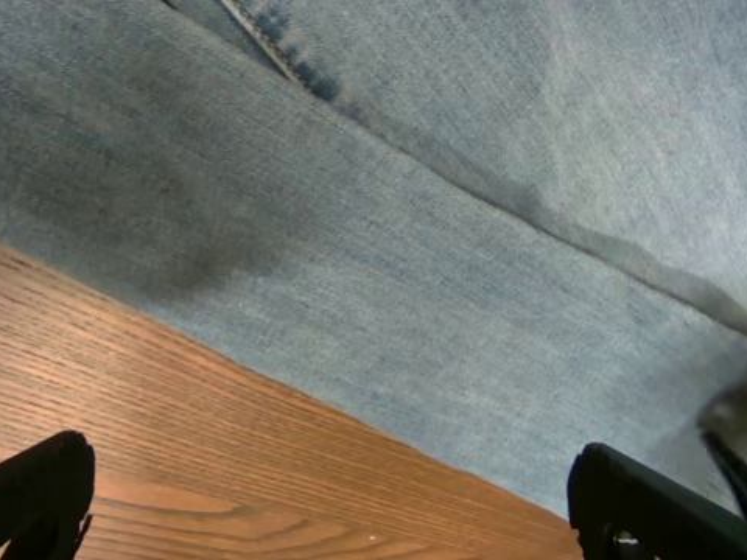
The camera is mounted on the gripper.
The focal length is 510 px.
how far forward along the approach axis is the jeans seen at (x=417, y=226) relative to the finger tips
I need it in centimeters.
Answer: About 11.6 centimeters, forward only.
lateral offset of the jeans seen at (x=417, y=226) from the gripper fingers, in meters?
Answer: About 0.033 meters to the right.
